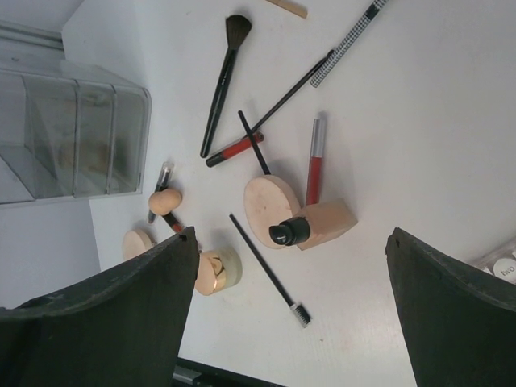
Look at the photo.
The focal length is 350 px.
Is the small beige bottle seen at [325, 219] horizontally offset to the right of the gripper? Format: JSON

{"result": true}

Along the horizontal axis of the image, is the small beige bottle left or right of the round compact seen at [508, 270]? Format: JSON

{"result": "left"}

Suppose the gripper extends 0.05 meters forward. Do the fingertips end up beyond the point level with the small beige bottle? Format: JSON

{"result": false}

